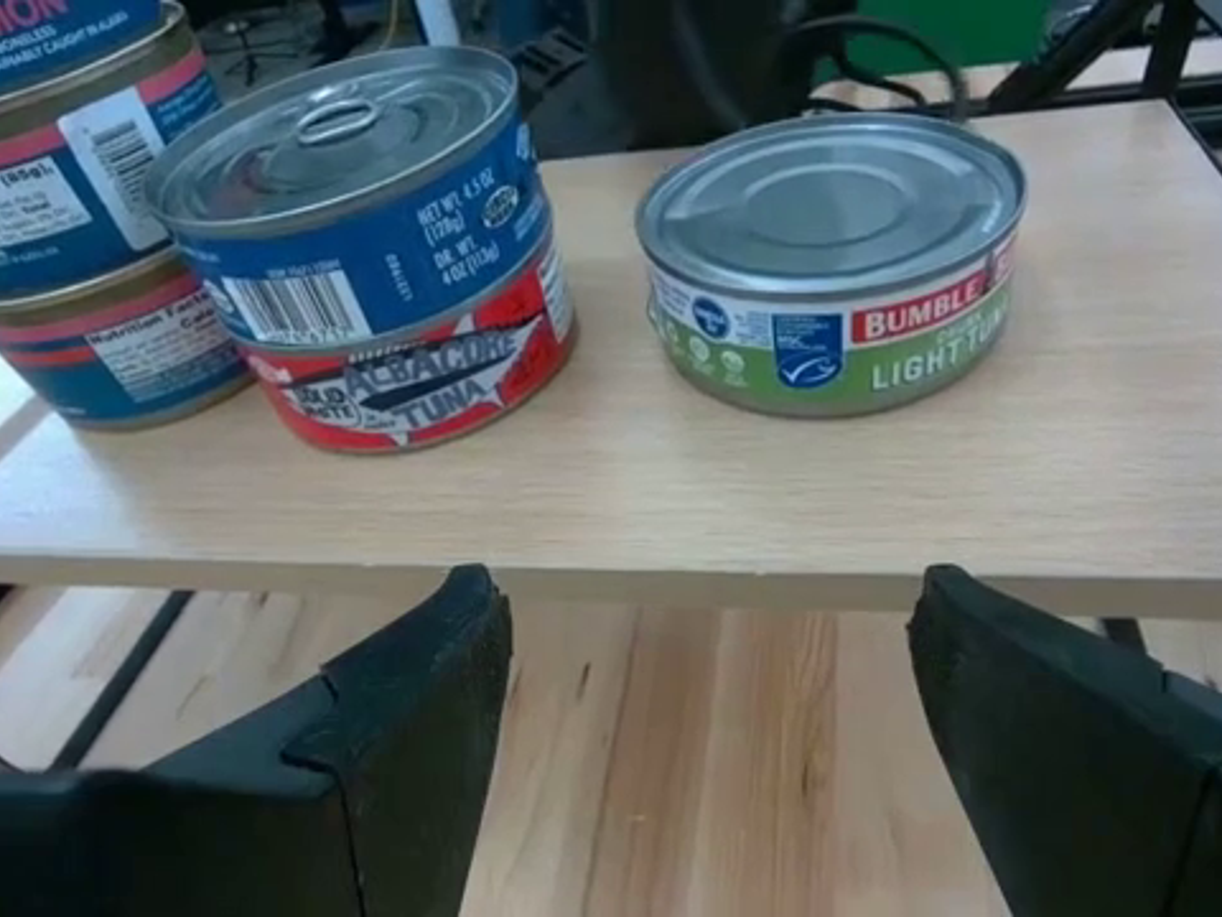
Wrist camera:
Looking at the green-labelled tin at pixel (841, 255), how wide is it? Round it.

Roughly 7 centimeters.

Measure the straight-line distance from the blue-labelled tin at pixel (372, 243) to the green-labelled tin at pixel (841, 255). Round it.

Roughly 9 centimeters.

